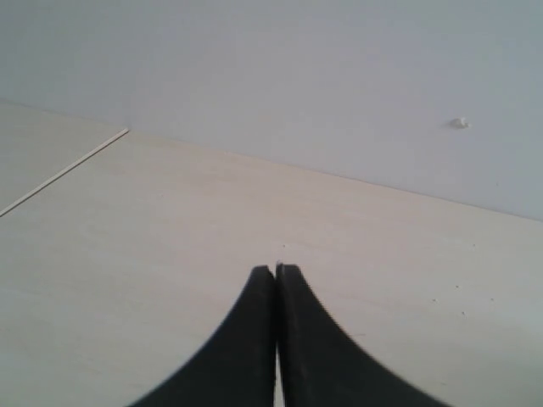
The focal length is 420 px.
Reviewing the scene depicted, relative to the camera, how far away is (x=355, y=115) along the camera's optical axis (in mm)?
629

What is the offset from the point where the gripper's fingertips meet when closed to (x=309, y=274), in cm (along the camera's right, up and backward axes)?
(4.2, -6.7, -33.9)

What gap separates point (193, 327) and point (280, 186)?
0.984ft

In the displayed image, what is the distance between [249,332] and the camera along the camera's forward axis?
0.08m

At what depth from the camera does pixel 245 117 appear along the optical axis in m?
0.66

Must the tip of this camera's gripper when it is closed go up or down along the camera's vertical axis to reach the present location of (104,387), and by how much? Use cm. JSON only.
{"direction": "down", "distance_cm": 11.8}

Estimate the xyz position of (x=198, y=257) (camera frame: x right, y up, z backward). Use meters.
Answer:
(-0.078, -0.079, -0.456)

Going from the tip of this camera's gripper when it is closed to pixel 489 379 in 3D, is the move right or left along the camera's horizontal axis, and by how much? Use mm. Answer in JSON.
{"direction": "right", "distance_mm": 191}

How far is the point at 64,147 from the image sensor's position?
63.0 centimetres

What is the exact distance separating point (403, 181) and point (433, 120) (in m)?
0.11

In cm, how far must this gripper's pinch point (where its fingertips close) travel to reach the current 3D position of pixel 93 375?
26.5

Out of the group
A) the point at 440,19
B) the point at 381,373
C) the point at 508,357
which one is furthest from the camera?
the point at 440,19

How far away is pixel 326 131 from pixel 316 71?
0.10m

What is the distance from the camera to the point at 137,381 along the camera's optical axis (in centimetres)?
31.9

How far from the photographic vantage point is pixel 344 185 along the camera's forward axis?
26.30 inches

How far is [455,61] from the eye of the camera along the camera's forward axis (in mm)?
565

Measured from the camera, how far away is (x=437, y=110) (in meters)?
0.60

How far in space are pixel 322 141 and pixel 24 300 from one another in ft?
1.48

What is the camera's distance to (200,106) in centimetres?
66.7

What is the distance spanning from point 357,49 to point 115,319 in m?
0.45

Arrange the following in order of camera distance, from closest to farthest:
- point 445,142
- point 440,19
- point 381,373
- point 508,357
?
1. point 381,373
2. point 508,357
3. point 440,19
4. point 445,142

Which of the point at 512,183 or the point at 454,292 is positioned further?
the point at 512,183

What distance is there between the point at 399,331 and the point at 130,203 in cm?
34.7

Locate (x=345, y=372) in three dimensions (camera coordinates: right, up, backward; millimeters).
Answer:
(12, -30, -67)

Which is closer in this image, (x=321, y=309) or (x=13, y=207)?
(x=321, y=309)

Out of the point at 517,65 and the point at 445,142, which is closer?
the point at 517,65

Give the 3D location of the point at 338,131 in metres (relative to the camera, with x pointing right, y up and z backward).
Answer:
(0.106, 0.082, -0.648)
